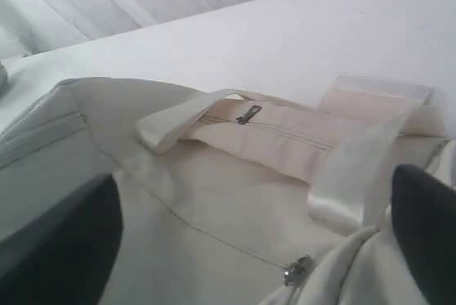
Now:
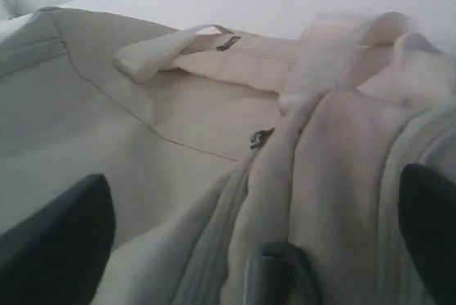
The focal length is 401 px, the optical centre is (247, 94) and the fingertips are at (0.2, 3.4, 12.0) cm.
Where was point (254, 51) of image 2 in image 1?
[277, 129]
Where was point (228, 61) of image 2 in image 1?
[250, 138]
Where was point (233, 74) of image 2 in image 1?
[256, 154]
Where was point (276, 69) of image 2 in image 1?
[302, 152]
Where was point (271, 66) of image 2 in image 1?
[296, 149]
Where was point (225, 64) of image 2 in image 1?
[247, 141]
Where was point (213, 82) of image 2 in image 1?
[234, 158]
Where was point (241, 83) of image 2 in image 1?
[265, 165]
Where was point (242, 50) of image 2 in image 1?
[264, 125]
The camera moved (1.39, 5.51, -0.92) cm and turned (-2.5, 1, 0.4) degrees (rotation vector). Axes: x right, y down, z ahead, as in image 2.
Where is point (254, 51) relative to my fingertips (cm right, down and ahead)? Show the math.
Match in image 1: (277, 129)
Lens distortion: small
Without the rotation = (277, 129) rotated by (2.5, -1, -0.4) degrees = (270, 111)
Disparity in y = 111 - 51 = 60 px
Pixels from centre = 111 - 94 = 17 px
Depth = (focal length * move down - pixels from centre * move ahead) / disparity = (401 * 5.51 - 17 * (-0.92)) / 60 = (2209.51 - (-15.64)) / 60 = 2225.15 / 60 = 37.1 cm
Right of the camera = (x - centre x) * depth / focal length = (254 - 247) * 37.1 / 401 = 0.6 cm
Down from the camera = (y - centre y) * depth / focal length = (51 - 94) * 37.1 / 401 = -4.0 cm
Offset = (right, down, depth) - fingertips = (0.6, -4.0, 37.1) - (0.2, 3.4, 12.0) = (0.4, -7.4, 25.1) cm
Between the fingers? no
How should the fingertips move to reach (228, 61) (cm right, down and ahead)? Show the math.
Match in image 1: (250, 138)
Lens distortion: small
Without the rotation = (250, 138) rotated by (2.5, -1, -0.4) degrees = (243, 120)
Disparity in y = 120 - 61 = 59 px
Pixels from centre = 120 - 94 = 26 px
Depth = (focal length * move down - pixels from centre * move ahead) / disparity = (401 * 5.51 - 26 * (-0.92)) / 59 = (2209.51 - (-23.92)) / 59 = 2233.43 / 59 = 37.9 cm
Right of the camera = (x - centre x) * depth / focal length = (228 - 247) * 37.9 / 401 = -1.8 cm
Down from the camera = (y - centre y) * depth / focal length = (61 - 94) * 37.9 / 401 = -3.1 cm
Offset = (right, down, depth) - fingertips = (-1.8, -3.1, 37.9) - (0.2, 3.4, 12.0) = (-2.0, -6.5, 25.9) cm
Between the fingers? no
